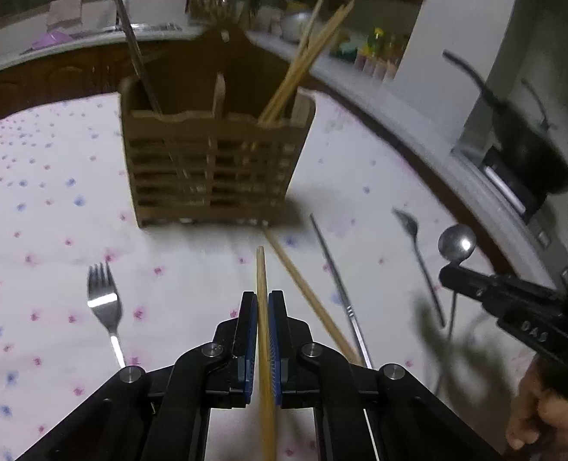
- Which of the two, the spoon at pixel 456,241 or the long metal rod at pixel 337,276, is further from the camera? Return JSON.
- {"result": "long metal rod"}
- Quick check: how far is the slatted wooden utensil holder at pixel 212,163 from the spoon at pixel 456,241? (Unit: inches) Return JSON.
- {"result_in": 8.3}
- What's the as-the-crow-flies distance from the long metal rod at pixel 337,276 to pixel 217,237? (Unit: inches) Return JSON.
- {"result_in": 4.9}
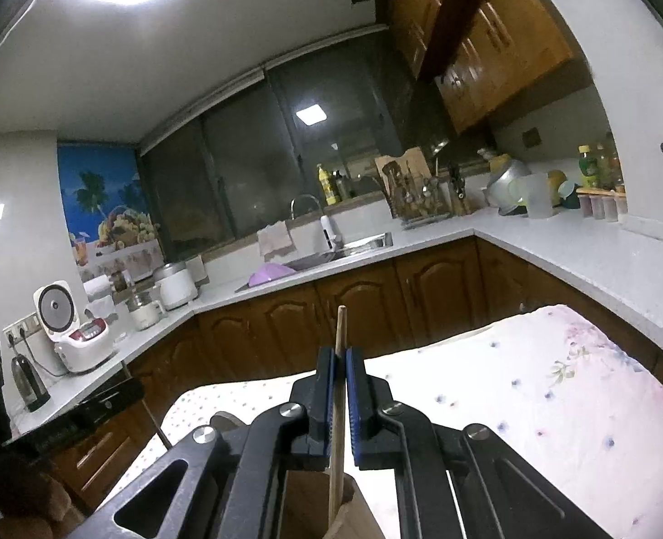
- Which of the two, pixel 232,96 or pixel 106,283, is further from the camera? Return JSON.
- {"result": "pixel 232,96"}
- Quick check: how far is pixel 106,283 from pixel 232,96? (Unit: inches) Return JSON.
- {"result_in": 63.9}
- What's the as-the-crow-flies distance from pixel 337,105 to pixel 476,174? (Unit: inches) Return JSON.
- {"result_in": 39.8}
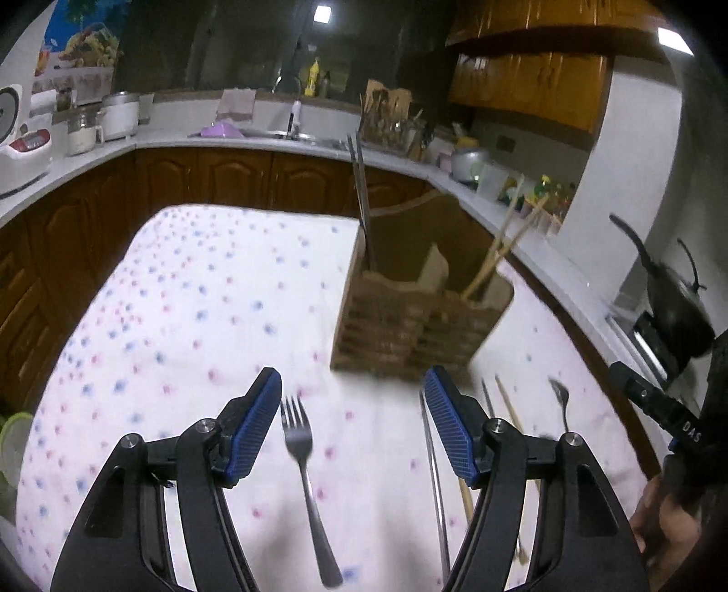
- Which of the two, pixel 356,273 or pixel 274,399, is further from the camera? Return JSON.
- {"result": "pixel 356,273"}
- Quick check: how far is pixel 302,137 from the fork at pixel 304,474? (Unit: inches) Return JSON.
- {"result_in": 63.2}
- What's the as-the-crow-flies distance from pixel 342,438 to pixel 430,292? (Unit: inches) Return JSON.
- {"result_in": 5.7}
